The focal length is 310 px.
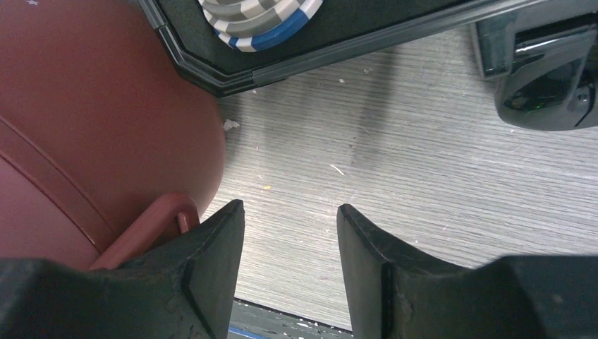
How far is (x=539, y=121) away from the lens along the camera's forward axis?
0.108 meters

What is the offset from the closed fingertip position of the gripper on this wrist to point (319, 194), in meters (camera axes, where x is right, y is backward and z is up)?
(0.018, -0.038, 0.005)

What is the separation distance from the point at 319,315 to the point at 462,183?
181mm

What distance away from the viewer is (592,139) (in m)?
0.129

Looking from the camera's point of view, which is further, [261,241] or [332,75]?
[261,241]

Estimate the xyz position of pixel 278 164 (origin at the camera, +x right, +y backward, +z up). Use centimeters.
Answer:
(-1.0, -18.1, 0.5)

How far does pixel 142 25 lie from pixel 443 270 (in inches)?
5.10

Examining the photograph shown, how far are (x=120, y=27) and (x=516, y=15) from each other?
0.121m

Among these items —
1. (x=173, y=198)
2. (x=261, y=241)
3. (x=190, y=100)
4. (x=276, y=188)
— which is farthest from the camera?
(x=261, y=241)

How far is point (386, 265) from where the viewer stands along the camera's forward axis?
2.81 inches

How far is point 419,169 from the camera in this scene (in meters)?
0.159

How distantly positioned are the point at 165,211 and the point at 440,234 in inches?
6.09

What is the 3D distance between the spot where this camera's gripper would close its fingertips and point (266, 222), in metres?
0.070

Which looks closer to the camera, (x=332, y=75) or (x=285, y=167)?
(x=332, y=75)

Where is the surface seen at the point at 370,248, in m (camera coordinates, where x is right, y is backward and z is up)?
(0.022, -0.088, -0.022)

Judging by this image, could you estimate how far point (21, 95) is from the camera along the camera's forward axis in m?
0.077

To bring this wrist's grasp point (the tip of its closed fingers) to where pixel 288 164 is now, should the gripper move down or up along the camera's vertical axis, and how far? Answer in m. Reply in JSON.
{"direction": "up", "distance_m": 0.023}

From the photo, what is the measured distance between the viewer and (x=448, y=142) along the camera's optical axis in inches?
5.75

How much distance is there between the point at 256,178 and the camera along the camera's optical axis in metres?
0.193

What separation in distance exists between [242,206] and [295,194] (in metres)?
0.056

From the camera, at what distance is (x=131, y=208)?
0.098m

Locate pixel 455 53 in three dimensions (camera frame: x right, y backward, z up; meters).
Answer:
(0.065, -0.123, 0.049)

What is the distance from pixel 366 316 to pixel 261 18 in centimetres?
8.6

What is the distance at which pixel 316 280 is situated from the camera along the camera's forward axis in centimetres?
24.2

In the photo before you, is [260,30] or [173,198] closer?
[260,30]

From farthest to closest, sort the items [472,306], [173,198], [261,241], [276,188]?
[261,241]
[276,188]
[173,198]
[472,306]

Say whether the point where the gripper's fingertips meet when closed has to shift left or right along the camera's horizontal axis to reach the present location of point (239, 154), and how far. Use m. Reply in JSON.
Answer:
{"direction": "left", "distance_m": 0.031}
